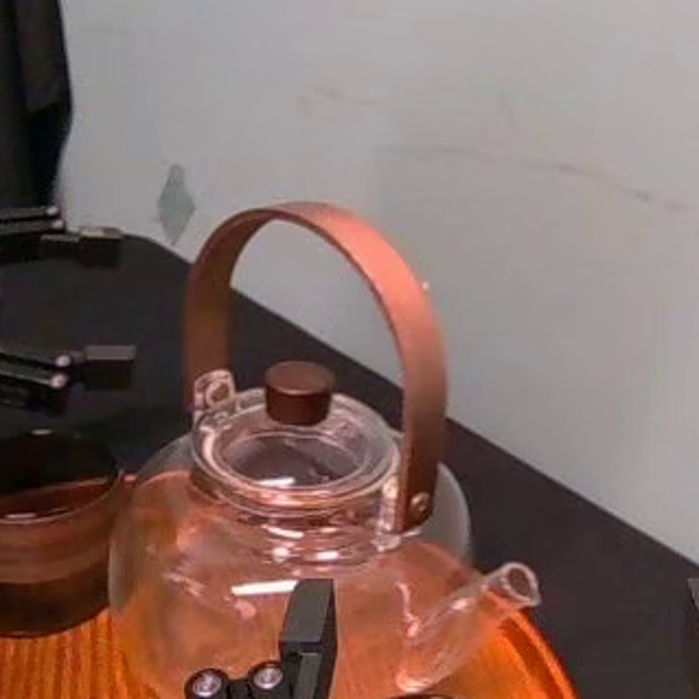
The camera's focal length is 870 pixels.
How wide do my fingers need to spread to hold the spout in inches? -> about 0.8 inches
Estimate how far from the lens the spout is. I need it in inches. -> about 11.9 inches
